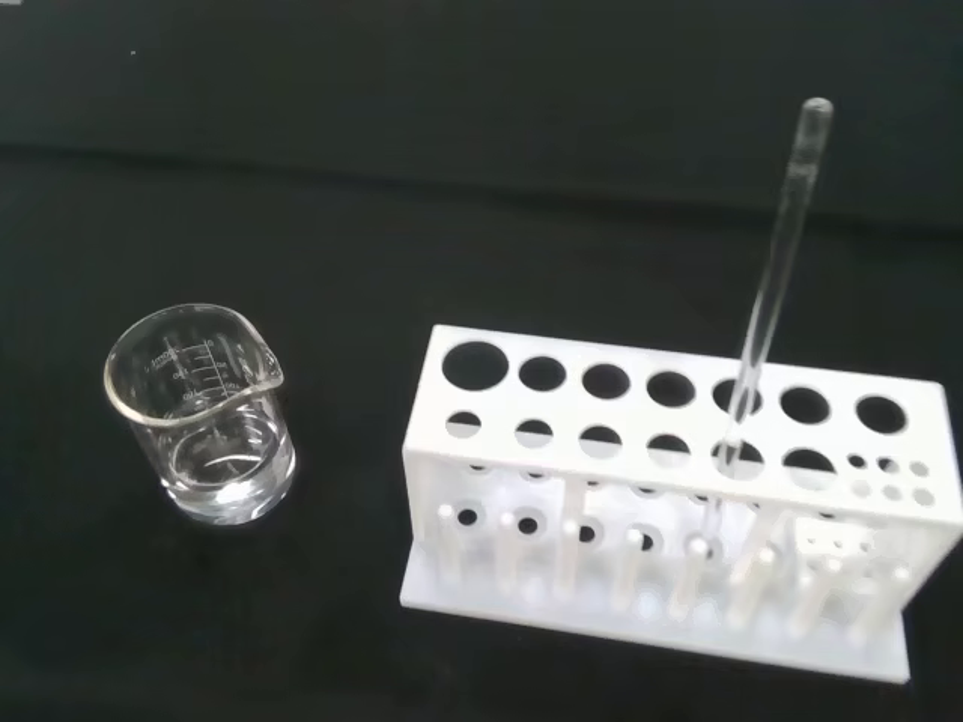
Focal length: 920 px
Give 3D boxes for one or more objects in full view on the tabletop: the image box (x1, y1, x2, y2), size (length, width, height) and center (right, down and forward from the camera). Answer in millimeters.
glass beaker: [104, 304, 295, 525], [65, 64, 97], [-129, 31, 443] mm

